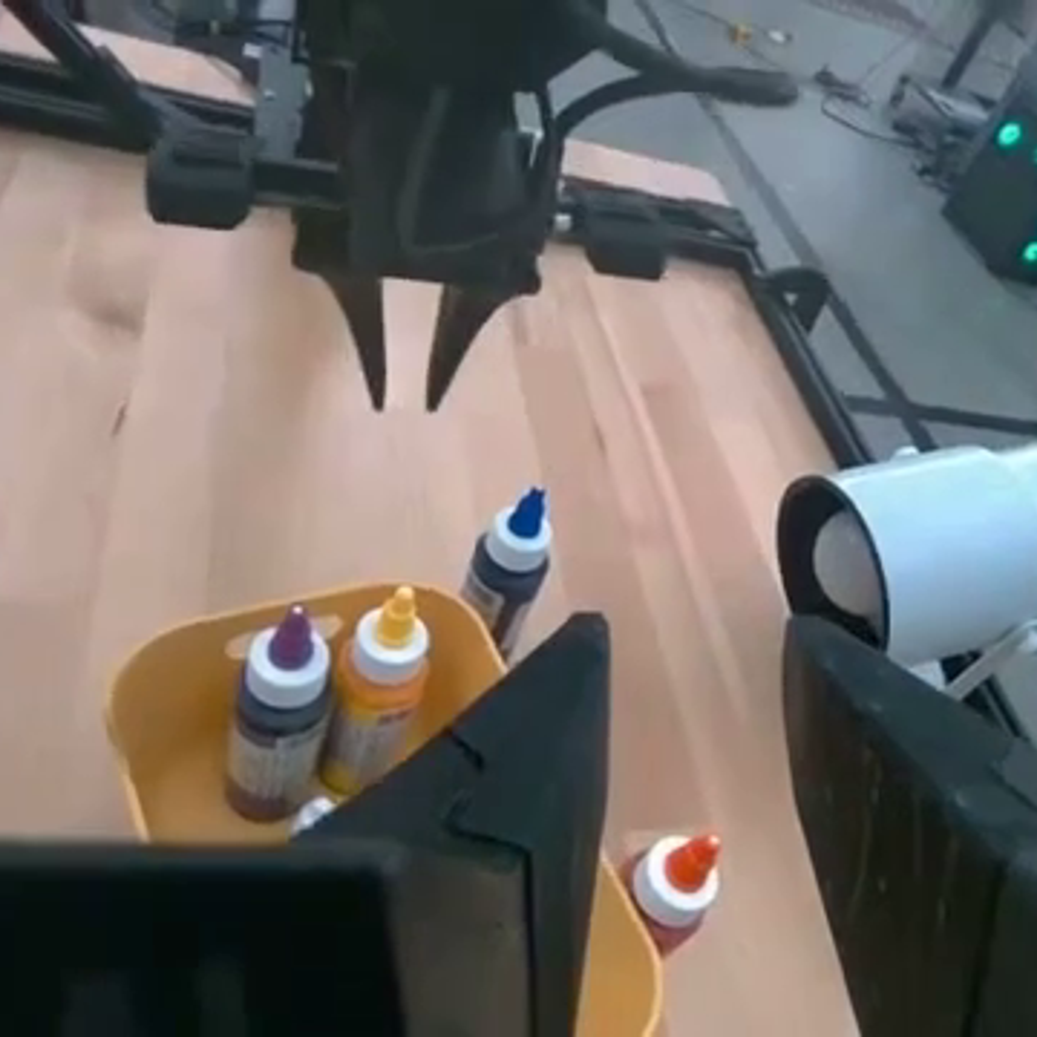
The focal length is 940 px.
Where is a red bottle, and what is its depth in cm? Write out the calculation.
Location: (666, 877)
Endpoints: (660, 839), (701, 922)
Size in the image = sqrt((701 - 660)^2 + (922 - 839)^2) = 93 px
Actual size ≈ 3.1 cm
Depth = focal length * actual size / size in the image = 940 * 3.1 / 93 = 31.3 cm
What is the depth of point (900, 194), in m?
3.577
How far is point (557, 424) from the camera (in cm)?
62.9
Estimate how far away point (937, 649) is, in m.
0.454
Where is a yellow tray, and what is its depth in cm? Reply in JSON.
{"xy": [174, 681], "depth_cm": 35.0}
